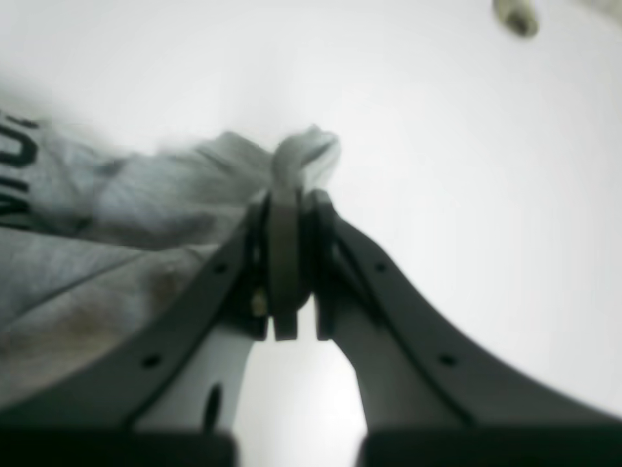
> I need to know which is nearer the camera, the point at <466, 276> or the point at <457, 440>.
The point at <457, 440>
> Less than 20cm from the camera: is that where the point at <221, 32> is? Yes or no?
No
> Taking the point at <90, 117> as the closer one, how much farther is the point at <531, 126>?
15.0cm
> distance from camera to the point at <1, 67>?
25.3cm
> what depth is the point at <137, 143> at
26.7cm
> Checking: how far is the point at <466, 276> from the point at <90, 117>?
33.8cm
